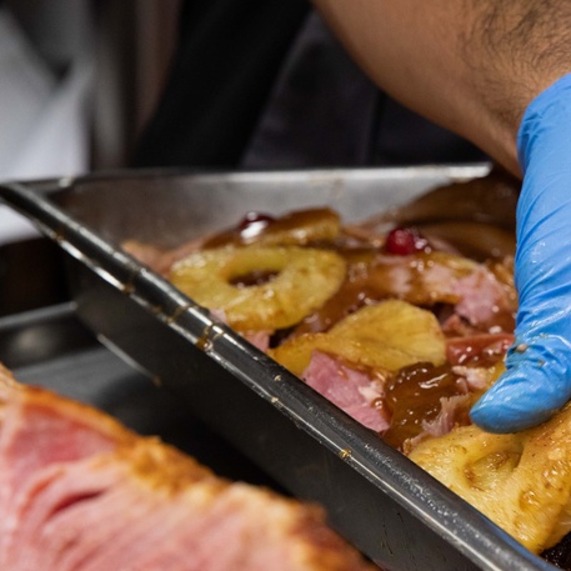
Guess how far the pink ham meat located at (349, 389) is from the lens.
90.4 centimeters
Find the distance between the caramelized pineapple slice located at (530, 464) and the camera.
79.4 centimeters
